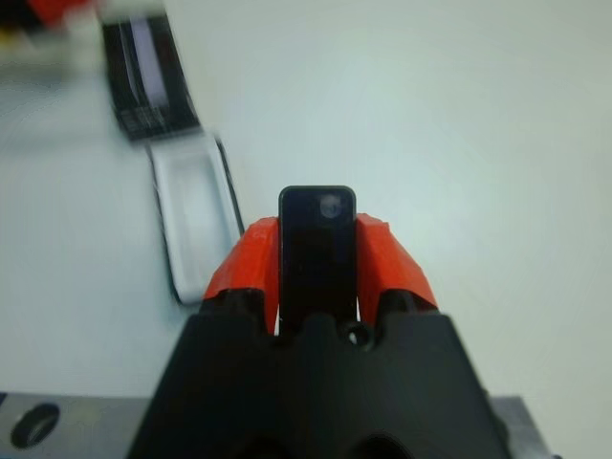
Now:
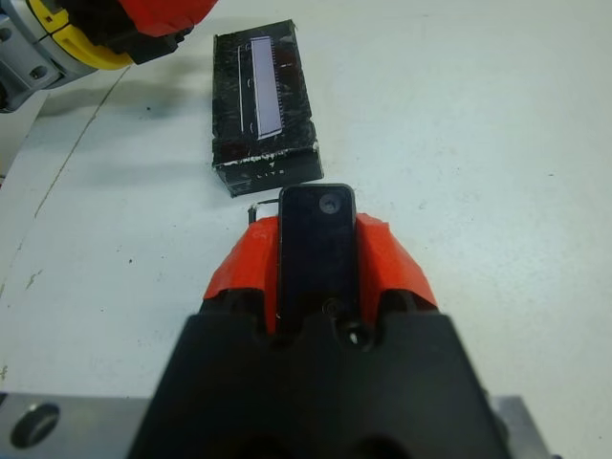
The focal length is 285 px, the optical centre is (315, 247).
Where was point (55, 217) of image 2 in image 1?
out of view
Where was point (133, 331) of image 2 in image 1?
[73, 253]
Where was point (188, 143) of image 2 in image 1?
[92, 111]
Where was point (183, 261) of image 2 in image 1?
[105, 201]
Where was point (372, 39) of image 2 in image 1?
[240, 26]
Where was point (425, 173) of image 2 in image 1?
[280, 129]
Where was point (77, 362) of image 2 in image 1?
[31, 281]
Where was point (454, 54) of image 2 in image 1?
[300, 42]
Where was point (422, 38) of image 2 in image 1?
[277, 28]
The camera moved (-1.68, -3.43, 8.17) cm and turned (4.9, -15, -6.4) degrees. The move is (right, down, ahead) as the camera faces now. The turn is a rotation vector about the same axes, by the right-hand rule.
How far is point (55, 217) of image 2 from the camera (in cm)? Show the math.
Same point in image 1: out of view, so can't triangulate
Depth ≈ 17.2 cm
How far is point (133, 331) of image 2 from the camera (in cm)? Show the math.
Same point in image 1: (73, 253)
Lens distortion: small
Without the rotation = (73, 253) rotated by (-4.9, 15, 6.4) degrees = (179, 256)
Parallax in y = 256 - 331 = -75 px
Pixels from centre = 256 - 247 = 9 px
Depth = (focal length × move down - pixels from centre × move ahead) / parallax = (285 × (-3.43) - 9 × 8.17) / (-75) = (-977.55 - 73.53) / (-75) = -1051.08 / (-75) = 14.0 cm
